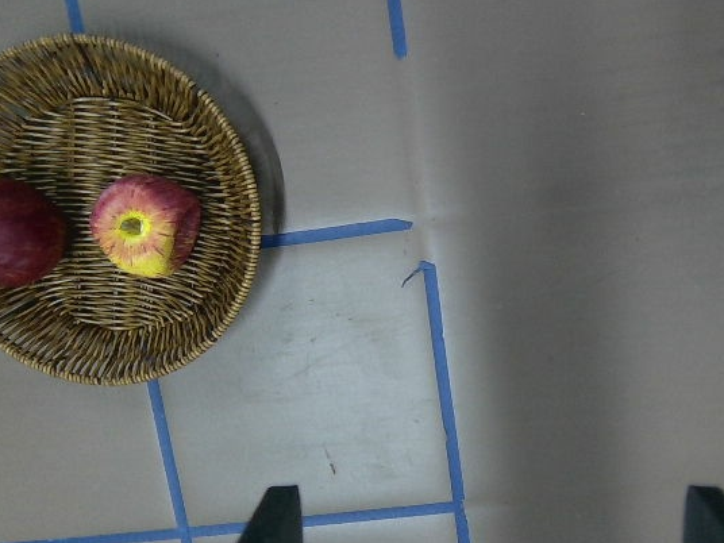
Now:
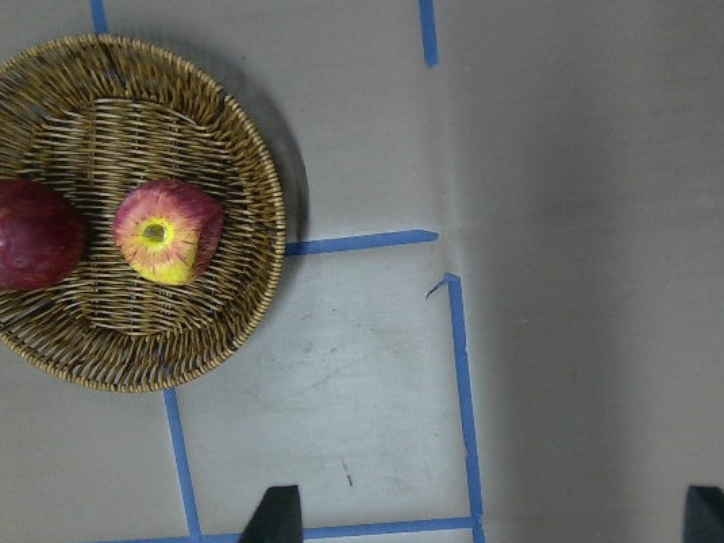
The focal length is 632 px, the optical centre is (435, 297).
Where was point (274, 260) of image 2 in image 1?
[250, 251]
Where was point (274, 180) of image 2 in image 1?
[248, 172]
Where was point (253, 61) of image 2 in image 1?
[226, 57]
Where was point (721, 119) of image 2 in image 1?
[686, 102]
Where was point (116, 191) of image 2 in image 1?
[96, 188]
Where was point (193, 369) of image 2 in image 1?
[175, 361]
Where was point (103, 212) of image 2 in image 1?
[83, 209]
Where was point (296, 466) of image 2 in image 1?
[280, 456]
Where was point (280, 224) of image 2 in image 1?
[255, 216]
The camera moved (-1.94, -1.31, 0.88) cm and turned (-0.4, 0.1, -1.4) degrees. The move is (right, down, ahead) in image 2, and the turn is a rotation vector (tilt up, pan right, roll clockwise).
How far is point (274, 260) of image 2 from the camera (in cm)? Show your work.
Same point in image 1: (250, 251)
Lens distortion: small
With the camera's turn undone = (250, 251) rotated by (0.4, -0.1, 1.4) degrees = (250, 242)
Disparity in x = 250 − 274 = -24 px
Pixels from centre = 250 − 435 = -185 px
Depth = (focal length × move right − pixels from centre × move ahead) / disparity = (632 × (-1.94) − (-185) × 0.88) / (-24) = (-1226.08 − (-162.8)) / (-24) = -1063.28 / (-24) = 44.3 cm
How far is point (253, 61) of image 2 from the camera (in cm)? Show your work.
Same point in image 1: (226, 57)
Lens distortion: small
With the camera's turn undone = (226, 57) rotated by (0.4, -0.1, 1.4) degrees = (230, 47)
Disparity in x = 230 − 253 = -23 px
Pixels from centre = 230 − 435 = -205 px
Depth = (focal length × move right − pixels from centre × move ahead) / disparity = (632 × (-1.94) − (-205) × 0.88) / (-23) = (-1226.08 − (-180.4)) / (-23) = -1045.68 / (-23) = 45.5 cm
